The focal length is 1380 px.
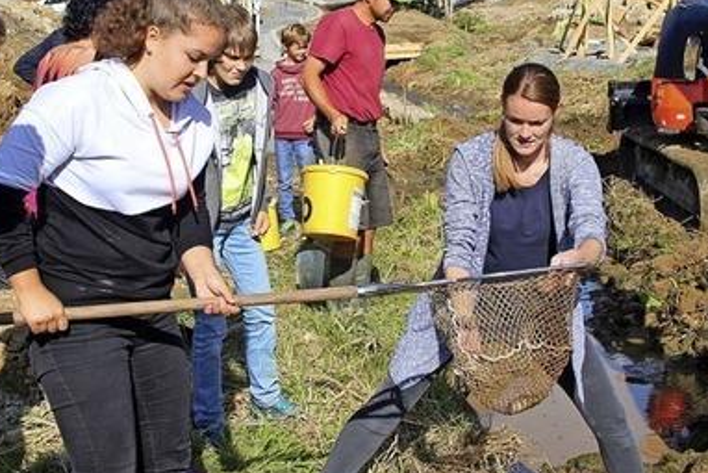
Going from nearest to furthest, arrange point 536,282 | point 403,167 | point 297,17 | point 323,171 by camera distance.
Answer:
point 536,282 < point 323,171 < point 403,167 < point 297,17

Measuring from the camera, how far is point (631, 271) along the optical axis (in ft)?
29.3

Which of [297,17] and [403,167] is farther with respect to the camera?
[297,17]

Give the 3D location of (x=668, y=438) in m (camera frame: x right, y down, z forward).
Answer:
(1.38, 0.89, 6.09)

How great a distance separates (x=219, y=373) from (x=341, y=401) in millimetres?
748

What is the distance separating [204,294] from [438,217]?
6431mm

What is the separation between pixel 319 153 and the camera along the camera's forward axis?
8.30 meters

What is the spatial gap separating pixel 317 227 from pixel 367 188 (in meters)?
0.87

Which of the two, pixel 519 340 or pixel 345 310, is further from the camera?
pixel 345 310

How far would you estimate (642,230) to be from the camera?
9.54 metres

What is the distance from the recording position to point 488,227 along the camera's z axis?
4.39m

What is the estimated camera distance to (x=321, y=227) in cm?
703

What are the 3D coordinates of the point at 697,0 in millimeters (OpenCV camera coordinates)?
(2784, -1906, 11131)

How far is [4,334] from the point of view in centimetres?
679

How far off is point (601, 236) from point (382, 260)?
464 centimetres

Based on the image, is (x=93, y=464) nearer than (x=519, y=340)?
Yes

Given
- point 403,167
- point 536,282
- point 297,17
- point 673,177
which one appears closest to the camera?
point 536,282

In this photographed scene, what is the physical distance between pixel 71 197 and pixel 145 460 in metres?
0.75

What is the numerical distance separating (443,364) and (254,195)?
4.96 feet

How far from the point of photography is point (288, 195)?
31.4 ft

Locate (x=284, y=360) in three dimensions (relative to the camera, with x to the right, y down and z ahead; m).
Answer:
(-0.32, 0.58, 6.45)

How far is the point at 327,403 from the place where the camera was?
5984mm

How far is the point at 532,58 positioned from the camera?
27.8m
